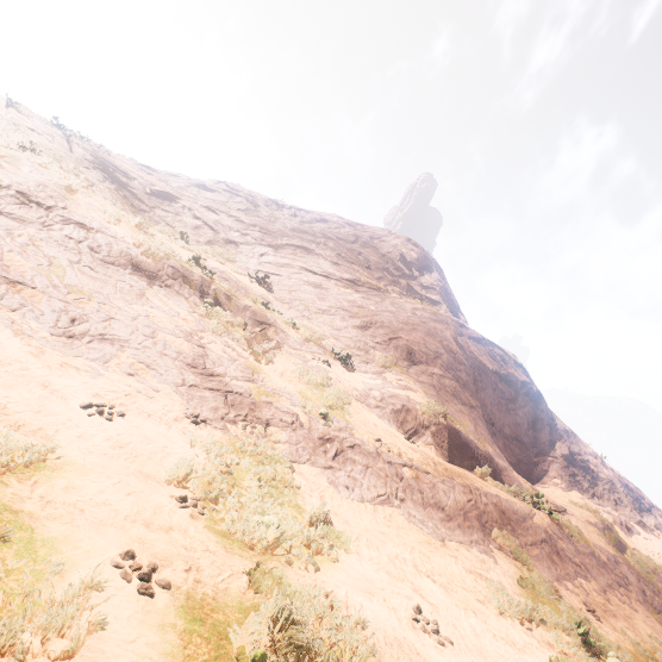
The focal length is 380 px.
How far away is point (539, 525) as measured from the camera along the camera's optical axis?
11.1 metres

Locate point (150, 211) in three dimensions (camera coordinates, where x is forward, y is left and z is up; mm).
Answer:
(21194, 9886, 6565)

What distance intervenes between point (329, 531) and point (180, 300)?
801 centimetres

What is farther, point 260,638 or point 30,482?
point 30,482

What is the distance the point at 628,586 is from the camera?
12.1 metres

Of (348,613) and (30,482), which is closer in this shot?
(30,482)

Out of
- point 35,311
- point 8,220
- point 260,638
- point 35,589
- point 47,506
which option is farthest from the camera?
point 8,220

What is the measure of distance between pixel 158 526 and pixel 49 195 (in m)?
11.0

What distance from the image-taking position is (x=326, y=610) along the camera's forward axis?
13.3ft

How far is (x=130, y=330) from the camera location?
872cm

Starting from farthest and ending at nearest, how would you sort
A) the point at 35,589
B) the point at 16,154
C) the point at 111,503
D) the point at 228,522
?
1. the point at 16,154
2. the point at 228,522
3. the point at 111,503
4. the point at 35,589

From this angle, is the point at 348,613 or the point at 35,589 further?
the point at 348,613

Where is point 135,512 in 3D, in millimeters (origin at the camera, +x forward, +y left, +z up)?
(4254, 2160, -2009)

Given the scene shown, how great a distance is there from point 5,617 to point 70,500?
67.3 inches

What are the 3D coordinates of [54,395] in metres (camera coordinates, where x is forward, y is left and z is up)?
(5.94, 4.24, -1.00)

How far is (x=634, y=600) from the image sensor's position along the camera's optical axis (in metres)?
11.5

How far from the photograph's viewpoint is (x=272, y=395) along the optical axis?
948 cm

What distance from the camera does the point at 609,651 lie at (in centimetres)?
727

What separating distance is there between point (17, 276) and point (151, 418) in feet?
14.6

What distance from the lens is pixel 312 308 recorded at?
18.1 meters

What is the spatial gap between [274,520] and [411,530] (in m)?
4.06

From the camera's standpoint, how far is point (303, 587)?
13.7 feet

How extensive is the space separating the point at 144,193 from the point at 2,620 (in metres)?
23.9
